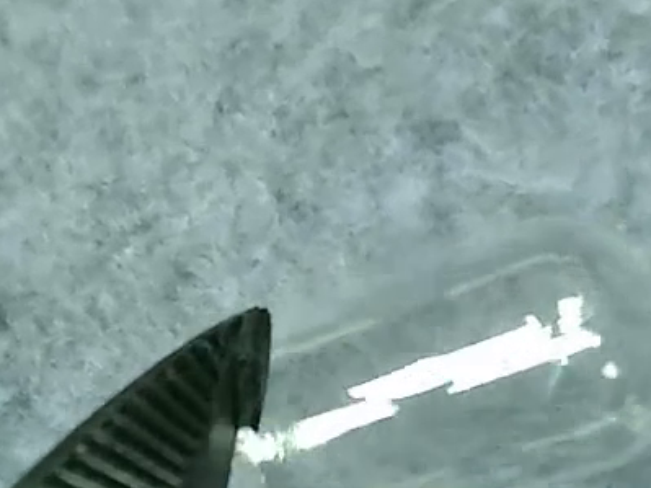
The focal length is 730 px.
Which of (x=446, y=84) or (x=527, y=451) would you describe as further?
(x=527, y=451)

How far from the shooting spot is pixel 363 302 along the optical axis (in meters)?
0.149

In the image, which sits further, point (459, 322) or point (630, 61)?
point (459, 322)

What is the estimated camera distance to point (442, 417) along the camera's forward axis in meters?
0.155

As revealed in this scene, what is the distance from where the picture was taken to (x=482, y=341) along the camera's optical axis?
14.7cm

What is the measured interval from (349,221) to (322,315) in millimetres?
22

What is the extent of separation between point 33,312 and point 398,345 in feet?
0.266

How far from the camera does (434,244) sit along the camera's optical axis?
14.2 cm

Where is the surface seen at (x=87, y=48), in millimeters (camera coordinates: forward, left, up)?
(142, 46, 38)

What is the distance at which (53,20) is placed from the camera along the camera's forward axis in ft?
0.464

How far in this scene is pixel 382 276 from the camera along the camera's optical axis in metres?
0.146

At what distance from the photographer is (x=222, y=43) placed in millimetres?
136

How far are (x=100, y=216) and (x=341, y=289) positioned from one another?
0.173 feet

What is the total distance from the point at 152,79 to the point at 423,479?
0.330 feet

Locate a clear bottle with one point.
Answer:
[493,394]

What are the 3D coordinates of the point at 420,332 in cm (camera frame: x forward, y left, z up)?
(14.9, -1.9, -1.8)

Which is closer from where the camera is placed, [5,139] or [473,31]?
[473,31]

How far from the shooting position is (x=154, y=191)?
0.491ft
